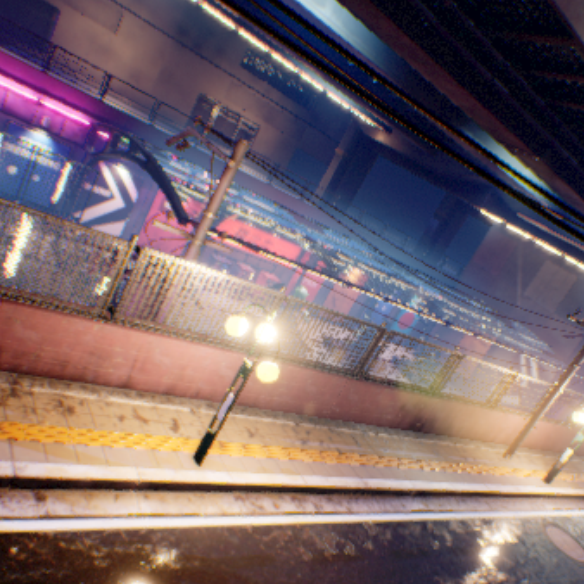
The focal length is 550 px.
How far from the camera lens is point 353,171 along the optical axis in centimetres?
4766

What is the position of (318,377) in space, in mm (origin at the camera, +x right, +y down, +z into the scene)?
(548, 1661, 10318)

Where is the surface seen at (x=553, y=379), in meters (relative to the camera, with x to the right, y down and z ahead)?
(18.98, 6.36, 37.50)

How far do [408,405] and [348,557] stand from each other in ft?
16.3

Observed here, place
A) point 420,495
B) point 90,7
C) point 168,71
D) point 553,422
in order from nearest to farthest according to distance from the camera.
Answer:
point 420,495 < point 553,422 < point 90,7 < point 168,71

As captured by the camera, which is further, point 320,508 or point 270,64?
point 270,64

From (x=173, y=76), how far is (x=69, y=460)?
48.0 metres

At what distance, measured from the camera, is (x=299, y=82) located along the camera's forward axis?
54.8m

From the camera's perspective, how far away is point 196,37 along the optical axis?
49396 mm

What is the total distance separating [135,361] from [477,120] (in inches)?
586

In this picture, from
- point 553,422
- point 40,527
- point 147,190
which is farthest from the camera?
point 147,190

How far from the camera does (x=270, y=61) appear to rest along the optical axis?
52.8 meters

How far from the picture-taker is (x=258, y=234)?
35357 mm

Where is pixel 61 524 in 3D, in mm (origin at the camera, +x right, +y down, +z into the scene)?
(-2445, 2531, 5996)

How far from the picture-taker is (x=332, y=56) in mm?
31871

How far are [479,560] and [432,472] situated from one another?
2249 millimetres

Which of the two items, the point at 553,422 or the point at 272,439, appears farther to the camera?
the point at 553,422

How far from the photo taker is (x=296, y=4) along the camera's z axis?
18.9m

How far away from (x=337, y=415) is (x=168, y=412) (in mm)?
3823

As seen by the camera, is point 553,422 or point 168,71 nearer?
point 553,422

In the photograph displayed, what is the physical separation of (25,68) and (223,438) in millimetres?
24116

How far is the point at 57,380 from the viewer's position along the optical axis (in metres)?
7.99

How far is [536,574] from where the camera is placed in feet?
31.5
